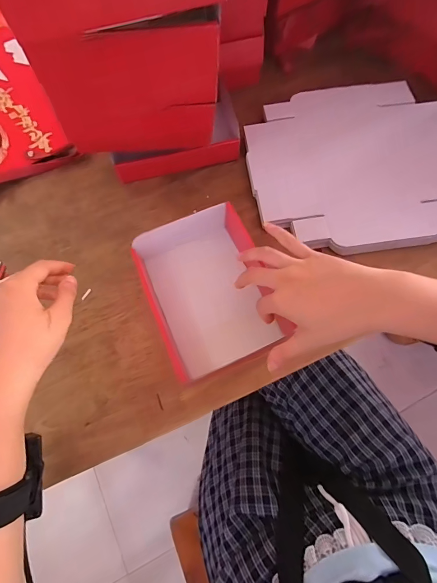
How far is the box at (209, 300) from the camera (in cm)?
37.1
